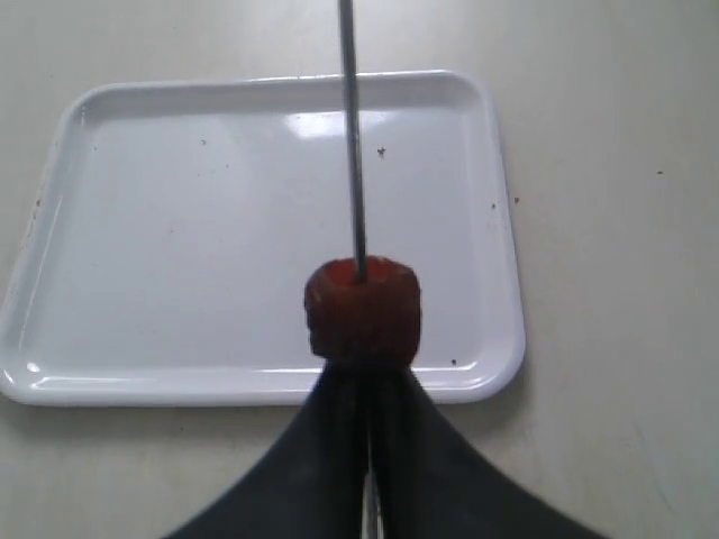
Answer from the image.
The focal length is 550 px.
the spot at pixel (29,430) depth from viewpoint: 26 cm
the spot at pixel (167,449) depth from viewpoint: 25 cm
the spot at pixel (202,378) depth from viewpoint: 26 cm
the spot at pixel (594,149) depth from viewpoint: 31 cm
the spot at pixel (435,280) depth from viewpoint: 28 cm
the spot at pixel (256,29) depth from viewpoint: 37 cm
